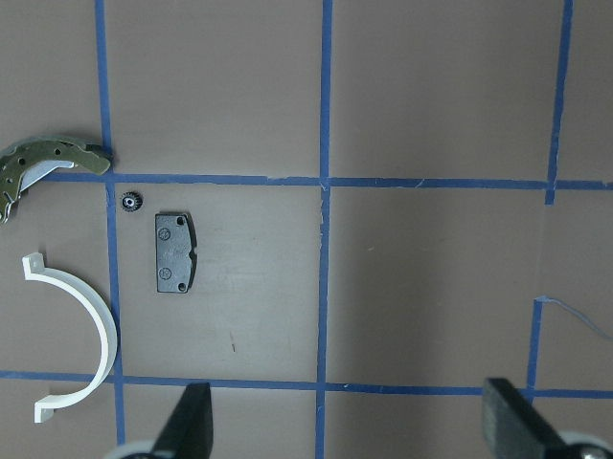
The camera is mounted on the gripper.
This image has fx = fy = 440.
Relative to where the hand is now, is the small black bearing gear at 130,200 left or right?
left
How much approach distance remains between the fingertips and the small black bearing gear at 130,200 (centimetres)? Digits only.
34
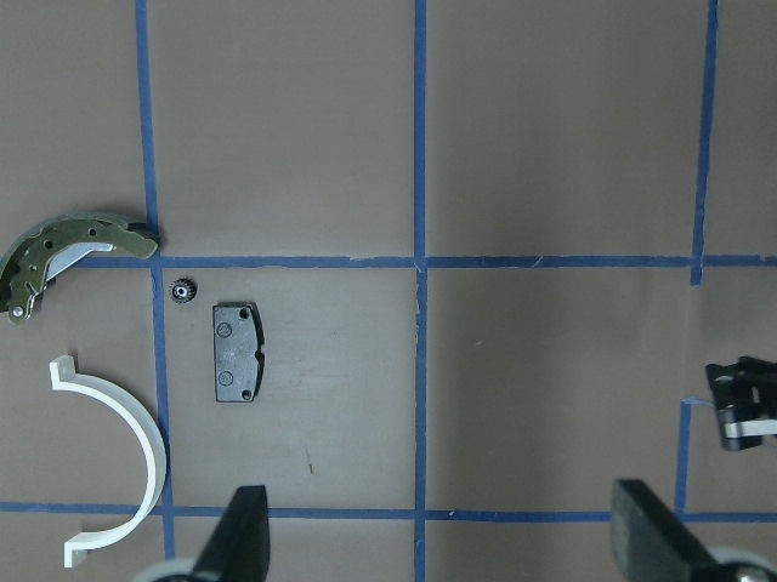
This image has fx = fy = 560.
Relative to where the hand is now, is the small black bearing gear at 185,287 left or right?
left
How much approach distance remains between the fingertips and the small black bearing gear at 185,287 (centimetres)? Digits only.
35
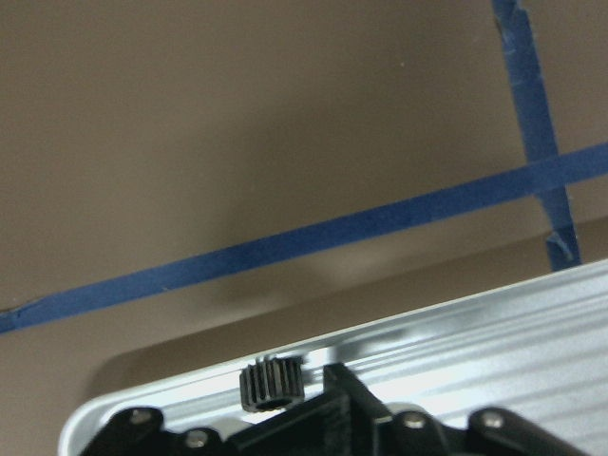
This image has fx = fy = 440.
Relative to where the hand is now, is the ribbed metal tray at 522,347 left or right?
right
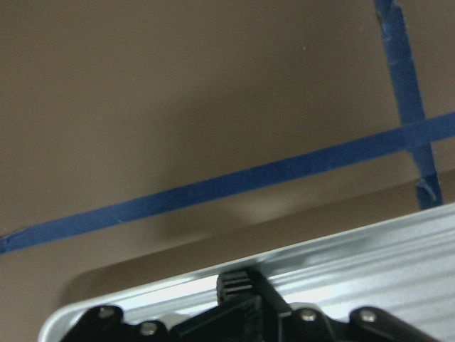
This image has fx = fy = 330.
Relative to where the hand is now, is the ribbed metal tray at 394,265 left or right?
right
